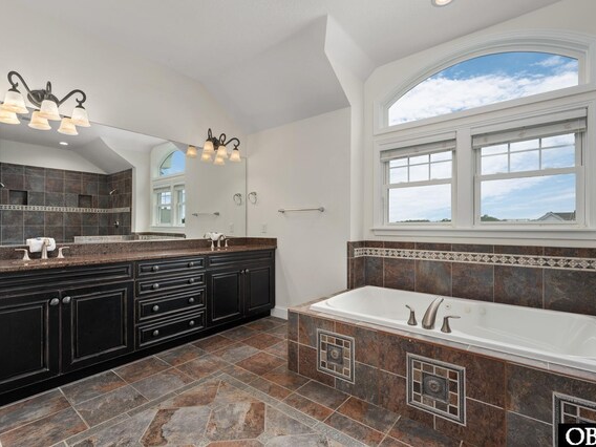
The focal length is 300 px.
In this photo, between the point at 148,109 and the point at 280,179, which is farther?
the point at 280,179

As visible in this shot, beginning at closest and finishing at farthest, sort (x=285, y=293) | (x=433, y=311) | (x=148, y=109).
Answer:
(x=433, y=311) → (x=148, y=109) → (x=285, y=293)

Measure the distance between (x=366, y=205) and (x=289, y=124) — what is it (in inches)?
54.7

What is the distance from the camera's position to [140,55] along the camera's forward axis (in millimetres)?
3018

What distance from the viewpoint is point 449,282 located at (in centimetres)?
280

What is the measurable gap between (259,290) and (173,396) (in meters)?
1.69

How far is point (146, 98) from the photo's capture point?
310 cm

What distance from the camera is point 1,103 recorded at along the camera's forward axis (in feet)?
7.28

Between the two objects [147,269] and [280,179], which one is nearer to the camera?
[147,269]

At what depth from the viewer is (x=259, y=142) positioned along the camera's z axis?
13.1 feet

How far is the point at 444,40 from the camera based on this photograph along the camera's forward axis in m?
2.80

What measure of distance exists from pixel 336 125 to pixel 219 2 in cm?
155

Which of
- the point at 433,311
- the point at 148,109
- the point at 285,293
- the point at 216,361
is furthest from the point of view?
the point at 285,293

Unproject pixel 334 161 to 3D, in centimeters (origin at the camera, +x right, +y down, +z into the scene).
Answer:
(40, -69, 331)

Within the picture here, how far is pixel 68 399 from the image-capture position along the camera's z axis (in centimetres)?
199

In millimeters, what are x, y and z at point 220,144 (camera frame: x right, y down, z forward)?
(-923, -949, 3596)

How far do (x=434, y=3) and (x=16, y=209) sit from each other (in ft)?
11.8

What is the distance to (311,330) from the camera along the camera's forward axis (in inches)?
89.3

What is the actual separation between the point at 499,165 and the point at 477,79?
0.83 metres

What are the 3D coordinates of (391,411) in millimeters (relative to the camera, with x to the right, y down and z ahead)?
(585, 1173, 1855)

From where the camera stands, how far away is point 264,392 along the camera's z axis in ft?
6.78

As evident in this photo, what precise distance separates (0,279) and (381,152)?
3.28m

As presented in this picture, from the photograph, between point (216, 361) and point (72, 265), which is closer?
point (72, 265)
